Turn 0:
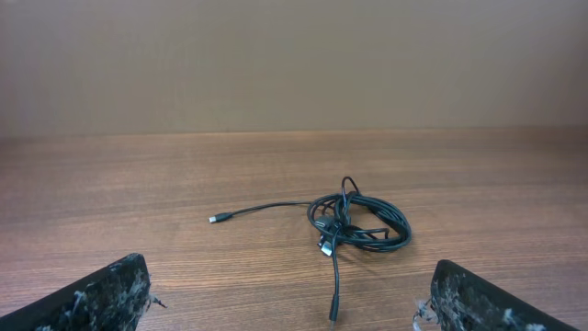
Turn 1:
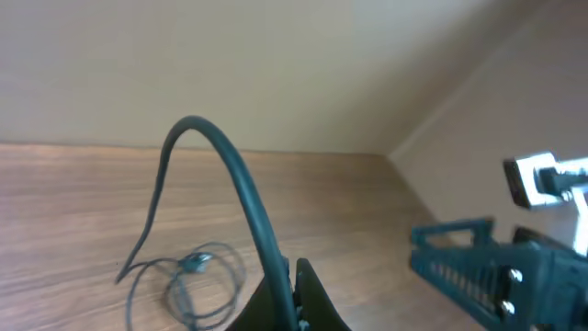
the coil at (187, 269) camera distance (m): 0.44
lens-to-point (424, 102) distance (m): 0.86
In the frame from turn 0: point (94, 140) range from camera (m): 0.57
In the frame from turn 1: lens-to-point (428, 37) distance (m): 0.65
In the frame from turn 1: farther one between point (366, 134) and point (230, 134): point (366, 134)
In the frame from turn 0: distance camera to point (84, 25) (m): 0.50
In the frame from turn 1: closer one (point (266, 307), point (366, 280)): point (266, 307)
